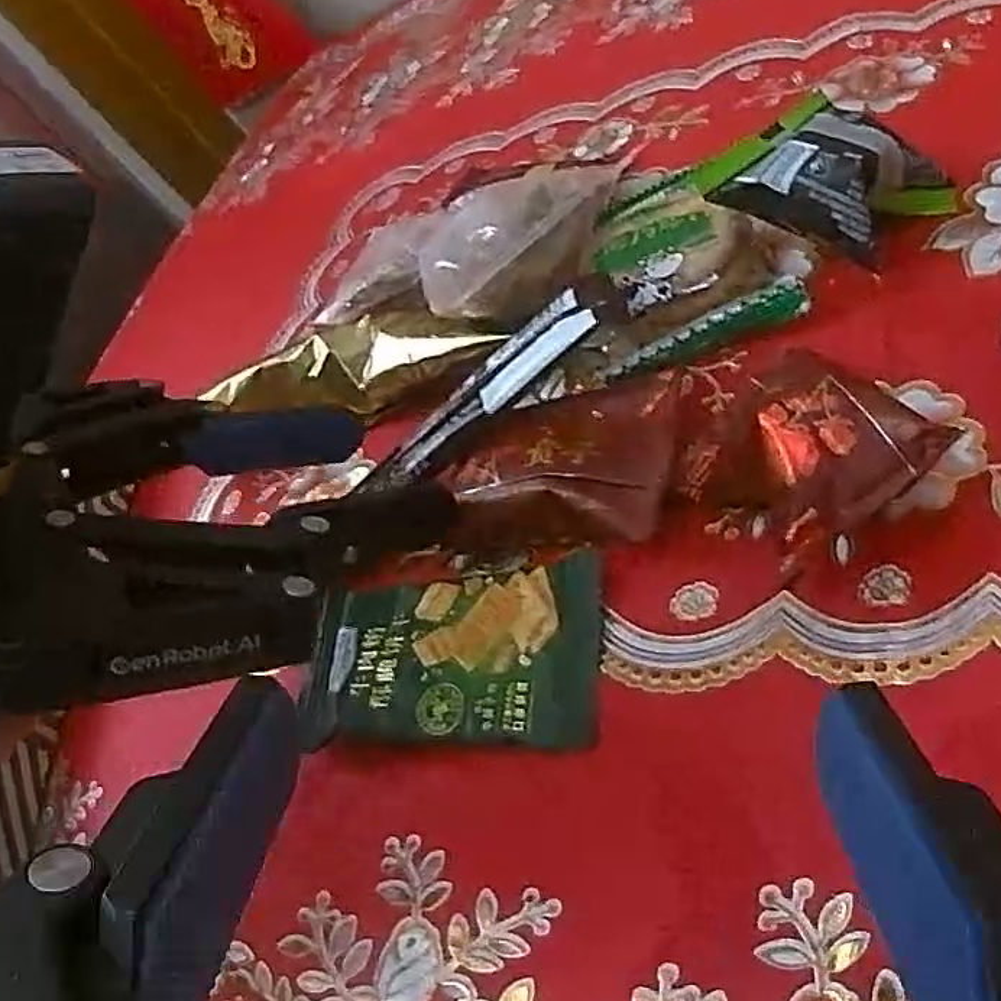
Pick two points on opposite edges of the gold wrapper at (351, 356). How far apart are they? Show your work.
Real size ≈ 3.6 cm
Opposite edges: (343, 321), (366, 418)
Size in pixels = √((366 − 343)² + (418 − 321)²) = 100 px
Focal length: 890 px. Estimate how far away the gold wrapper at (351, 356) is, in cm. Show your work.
Distance = focal length × real size / size in pixels = 890 × 3.6 / 100 = 32.0 cm
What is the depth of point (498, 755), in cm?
21.9
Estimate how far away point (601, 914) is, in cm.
18.0
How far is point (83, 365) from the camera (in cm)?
75.4
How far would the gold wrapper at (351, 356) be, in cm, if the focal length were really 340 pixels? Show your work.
Distance = focal length × real size / size in pixels = 340 × 3.6 / 100 = 12.2 cm
